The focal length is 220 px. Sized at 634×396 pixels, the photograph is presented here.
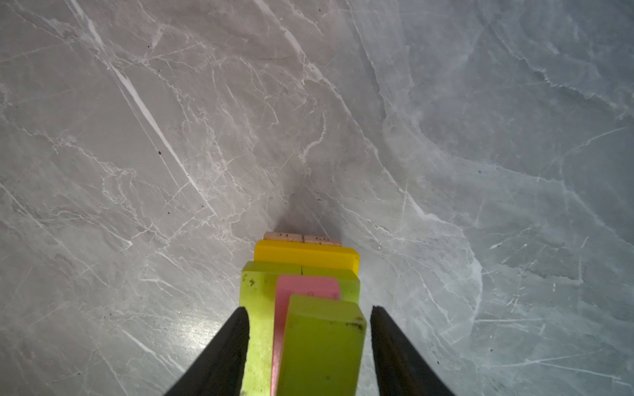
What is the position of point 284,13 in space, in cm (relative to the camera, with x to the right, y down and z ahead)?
(-2.1, -13.6, 18.1)

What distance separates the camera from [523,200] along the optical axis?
0.20 m

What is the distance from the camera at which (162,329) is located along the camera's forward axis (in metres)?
0.18

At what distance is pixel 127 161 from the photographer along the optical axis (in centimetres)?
17.6

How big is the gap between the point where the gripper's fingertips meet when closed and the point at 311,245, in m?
0.05

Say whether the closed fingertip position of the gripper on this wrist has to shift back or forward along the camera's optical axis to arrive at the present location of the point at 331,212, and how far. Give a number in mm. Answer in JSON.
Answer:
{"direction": "forward", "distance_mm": 93}

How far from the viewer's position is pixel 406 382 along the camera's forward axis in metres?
0.06

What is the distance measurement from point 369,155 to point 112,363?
0.26 m

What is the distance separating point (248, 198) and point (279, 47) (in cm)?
11.8

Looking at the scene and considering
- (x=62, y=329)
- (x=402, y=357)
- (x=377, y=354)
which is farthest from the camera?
(x=62, y=329)

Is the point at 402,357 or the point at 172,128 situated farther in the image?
the point at 172,128

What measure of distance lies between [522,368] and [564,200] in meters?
0.15

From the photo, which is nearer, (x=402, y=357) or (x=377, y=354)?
(x=402, y=357)

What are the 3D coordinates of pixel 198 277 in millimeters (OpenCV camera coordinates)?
(-91, 65, 182)

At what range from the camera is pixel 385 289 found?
0.629 feet

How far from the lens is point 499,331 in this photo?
19.9cm

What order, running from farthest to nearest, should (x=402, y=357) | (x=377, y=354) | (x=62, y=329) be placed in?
(x=62, y=329) → (x=377, y=354) → (x=402, y=357)

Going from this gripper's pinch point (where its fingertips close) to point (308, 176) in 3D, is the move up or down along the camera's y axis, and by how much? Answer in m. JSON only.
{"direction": "up", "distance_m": 0.063}

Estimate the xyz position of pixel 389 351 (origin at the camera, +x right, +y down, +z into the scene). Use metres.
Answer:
(0.026, 0.049, 0.073)

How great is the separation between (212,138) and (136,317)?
149 millimetres

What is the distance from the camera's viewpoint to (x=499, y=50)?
19.3cm

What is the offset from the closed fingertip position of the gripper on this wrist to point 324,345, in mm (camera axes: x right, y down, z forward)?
(7, 3, -13)

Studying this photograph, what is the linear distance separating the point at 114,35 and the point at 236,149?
4.90 inches

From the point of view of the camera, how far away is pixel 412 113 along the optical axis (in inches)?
7.46

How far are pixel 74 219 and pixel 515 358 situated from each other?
0.39 metres

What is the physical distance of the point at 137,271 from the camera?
0.587 ft
